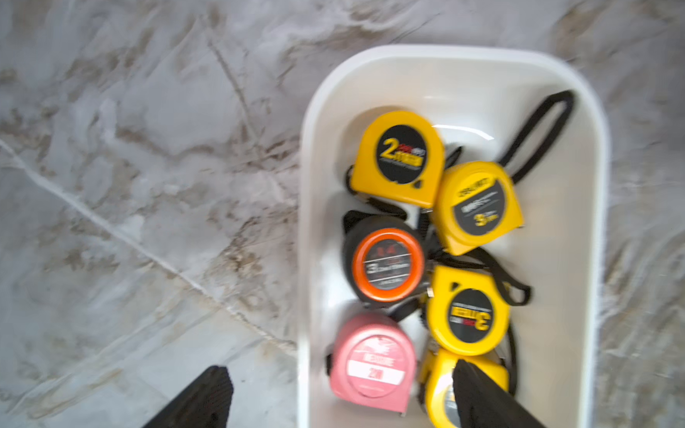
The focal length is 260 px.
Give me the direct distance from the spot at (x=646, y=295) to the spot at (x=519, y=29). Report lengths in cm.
22.6

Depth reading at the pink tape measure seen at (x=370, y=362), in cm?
17.5

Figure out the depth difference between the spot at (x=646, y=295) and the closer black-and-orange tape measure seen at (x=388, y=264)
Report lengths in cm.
5.0

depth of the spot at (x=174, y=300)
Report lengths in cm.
19.1

